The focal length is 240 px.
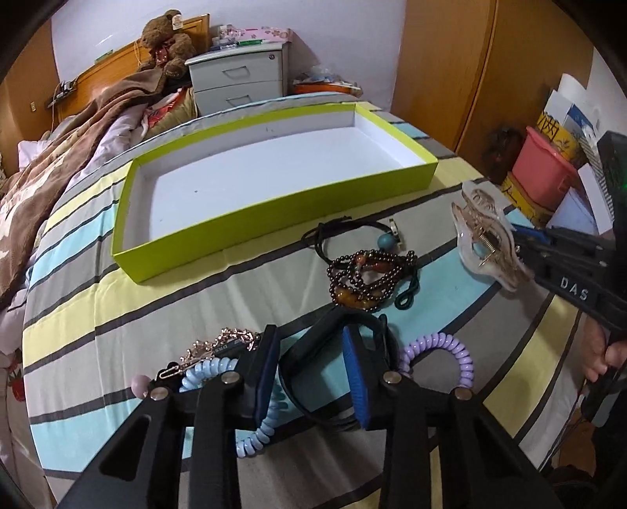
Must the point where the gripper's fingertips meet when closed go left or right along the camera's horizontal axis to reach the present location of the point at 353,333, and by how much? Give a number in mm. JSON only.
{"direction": "right", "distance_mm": 19}

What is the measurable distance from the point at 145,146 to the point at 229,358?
34.9 cm

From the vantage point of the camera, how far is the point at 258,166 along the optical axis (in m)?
0.215

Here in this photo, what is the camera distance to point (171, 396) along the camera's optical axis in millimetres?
61

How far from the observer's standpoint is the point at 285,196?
0.145m

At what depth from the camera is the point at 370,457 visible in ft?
0.304

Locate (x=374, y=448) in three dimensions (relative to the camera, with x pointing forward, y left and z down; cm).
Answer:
(9.6, -3.3, 9.2)

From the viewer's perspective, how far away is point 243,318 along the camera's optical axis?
0.447ft

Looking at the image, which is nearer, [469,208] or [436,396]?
[436,396]

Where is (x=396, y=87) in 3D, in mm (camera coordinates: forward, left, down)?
(1013, -493, -1036)

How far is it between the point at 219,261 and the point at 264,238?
0.118 feet

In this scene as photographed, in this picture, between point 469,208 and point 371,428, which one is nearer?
point 371,428

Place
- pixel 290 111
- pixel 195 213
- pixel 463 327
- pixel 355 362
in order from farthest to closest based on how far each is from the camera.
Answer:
pixel 290 111 → pixel 195 213 → pixel 463 327 → pixel 355 362

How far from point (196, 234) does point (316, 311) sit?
8.8 centimetres

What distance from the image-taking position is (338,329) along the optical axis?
0.409ft

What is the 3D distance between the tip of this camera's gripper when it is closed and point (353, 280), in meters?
0.040

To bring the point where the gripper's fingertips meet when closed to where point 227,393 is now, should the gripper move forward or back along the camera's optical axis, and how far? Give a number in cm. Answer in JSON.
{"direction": "back", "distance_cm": 6.5}

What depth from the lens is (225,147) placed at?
232 millimetres

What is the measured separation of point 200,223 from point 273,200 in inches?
1.85

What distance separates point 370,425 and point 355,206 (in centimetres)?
16.1

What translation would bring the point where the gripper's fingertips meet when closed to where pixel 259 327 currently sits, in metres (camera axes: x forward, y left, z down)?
(0.003, 0.029, -0.001)

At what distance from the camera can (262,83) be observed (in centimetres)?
74.3

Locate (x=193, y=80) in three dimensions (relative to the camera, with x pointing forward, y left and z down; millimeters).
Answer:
(675, 478, -778)

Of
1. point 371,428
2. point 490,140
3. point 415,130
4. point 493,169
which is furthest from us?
point 493,169

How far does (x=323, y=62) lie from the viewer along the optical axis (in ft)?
3.153

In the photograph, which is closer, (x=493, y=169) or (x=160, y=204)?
(x=160, y=204)

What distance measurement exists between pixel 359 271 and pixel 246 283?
0.230ft
